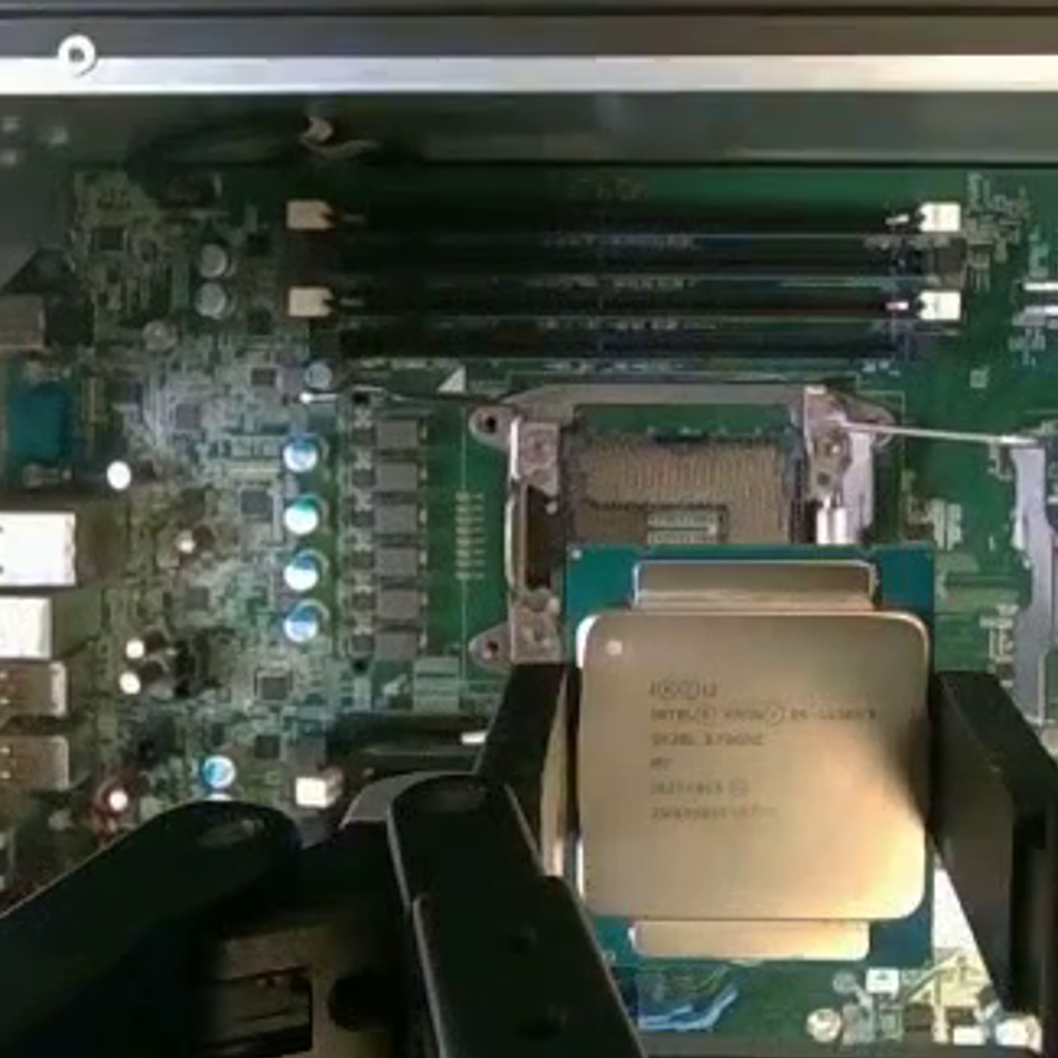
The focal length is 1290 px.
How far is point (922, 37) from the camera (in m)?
0.166
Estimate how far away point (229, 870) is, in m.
0.095
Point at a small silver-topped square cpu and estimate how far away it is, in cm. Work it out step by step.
Location: (753, 743)
Edge pixels: (753, 613), (753, 919)
Apparent size = 919 - 613 = 306 px
Actual size ≈ 3.2 cm
Distance = focal length × actual size / apparent size = 1290 × 3.2 / 306 = 13.5 cm
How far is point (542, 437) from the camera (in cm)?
31.4
